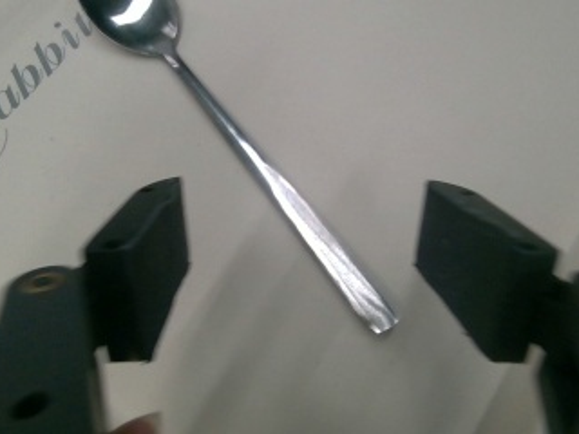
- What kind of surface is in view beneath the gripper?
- A plain, pale surface with some dark lettering
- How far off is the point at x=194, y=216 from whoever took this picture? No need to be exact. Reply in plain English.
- From the viewpoint of this photo, the point at x=194, y=216 is 14cm away.
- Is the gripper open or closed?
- The gripper is open, with a wide gap between its two dark jaws.
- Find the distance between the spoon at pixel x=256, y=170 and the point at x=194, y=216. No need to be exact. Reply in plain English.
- Straight-line distance, the spoon at pixel x=256, y=170 to the point at x=194, y=216: 3cm.
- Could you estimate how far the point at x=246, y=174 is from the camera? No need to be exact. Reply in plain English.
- The distance between the camera and the point at x=246, y=174 comes out to 14cm.
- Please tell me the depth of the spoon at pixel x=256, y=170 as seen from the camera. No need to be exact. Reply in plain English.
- The spoon at pixel x=256, y=170 sits 14cm from the camera.
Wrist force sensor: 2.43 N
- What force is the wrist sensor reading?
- The wrist force sensor reads 2.43 N.
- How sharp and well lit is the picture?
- Slightly soft and grainy, with dim indoor light
